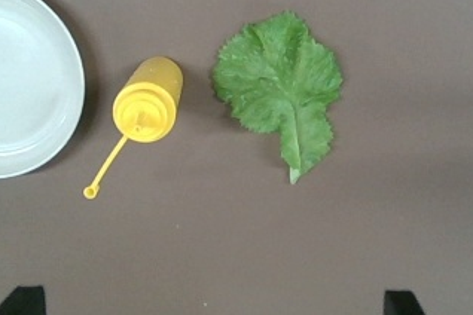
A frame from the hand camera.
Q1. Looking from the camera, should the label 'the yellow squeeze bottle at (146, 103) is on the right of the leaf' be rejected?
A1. yes

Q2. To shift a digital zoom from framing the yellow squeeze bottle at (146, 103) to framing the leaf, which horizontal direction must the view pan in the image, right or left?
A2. right

